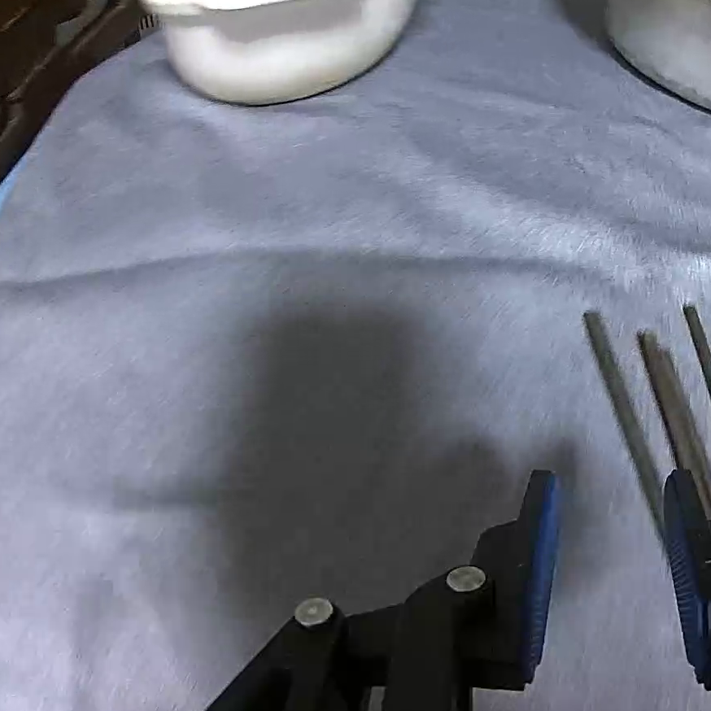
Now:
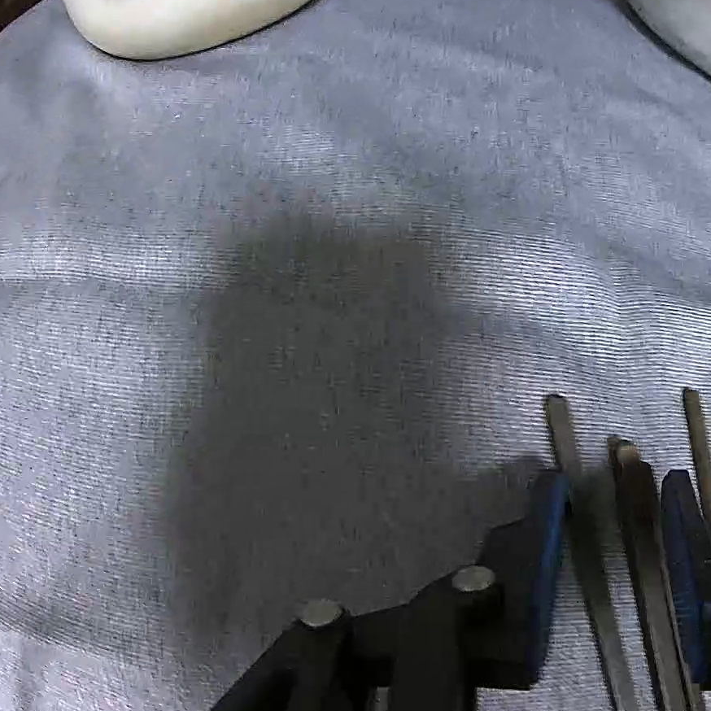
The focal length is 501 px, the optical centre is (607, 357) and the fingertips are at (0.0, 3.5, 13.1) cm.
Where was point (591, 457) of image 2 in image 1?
[624, 346]
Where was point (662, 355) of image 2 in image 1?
[667, 283]
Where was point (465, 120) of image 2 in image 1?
[514, 144]
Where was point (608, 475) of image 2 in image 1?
[635, 354]
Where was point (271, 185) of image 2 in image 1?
[389, 191]
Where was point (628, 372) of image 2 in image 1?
[645, 294]
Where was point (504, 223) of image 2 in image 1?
[554, 208]
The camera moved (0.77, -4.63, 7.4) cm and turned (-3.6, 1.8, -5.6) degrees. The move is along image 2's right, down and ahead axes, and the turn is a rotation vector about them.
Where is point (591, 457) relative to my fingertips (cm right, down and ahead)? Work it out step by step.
In image 1: (624, 346)
Lens distortion: small
Without the rotation = (624, 346) rotated by (3.6, -1.8, 5.6) degrees = (611, 315)
Parallax in y = 315 − 457 = -142 px
Pixels from centre = 315 − 357 = -42 px
Depth = (focal length × move down − pixels from centre × move ahead) ÷ parallax = (501 × (-4.63) − (-42) × 7.4) ÷ (-142) = (-2319.63 − (-310.8)) ÷ (-142) = -2008.83 ÷ (-142) = 14.1 cm
Right of the camera = (x − centre x) × depth ÷ focal length = (591 − 607) × 14.1 ÷ 501 = -0.5 cm
Down from the camera = (y − centre y) × depth ÷ focal length = (457 − 357) × 14.1 ÷ 501 = 2.8 cm
Offset = (right, down, depth) − fingertips = (-0.5, 2.8, 14.1) − (0.0, 3.5, 13.1) = (-0.5, -0.7, 1.0) cm
Between the fingers? maybe
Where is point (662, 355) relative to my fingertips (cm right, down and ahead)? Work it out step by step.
In image 1: (667, 283)
Lens distortion: small
Without the rotation = (667, 283) rotated by (3.6, -1.8, 5.6) degrees = (660, 256)
Parallax in y = 256 − 355 = -99 px
Pixels from centre = 256 − 357 = -101 px
Depth = (focal length × move down − pixels from centre × move ahead) ÷ parallax = (501 × (-4.63) − (-101) × 7.4) ÷ (-99) = (-2319.63 − (-747.4)) ÷ (-99) = -1572.23 ÷ (-99) = 15.9 cm
Right of the camera = (x − centre x) × depth ÷ focal length = (662 − 607) × 15.9 ÷ 501 = 1.7 cm
Down from the camera = (y − centre y) × depth ÷ focal length = (355 − 357) × 15.9 ÷ 501 = -0.1 cm
Offset = (right, down, depth) − fingertips = (1.7, -0.1, 15.9) − (0.0, 3.5, 13.1) = (1.7, -3.6, 2.8) cm
Between the fingers? no
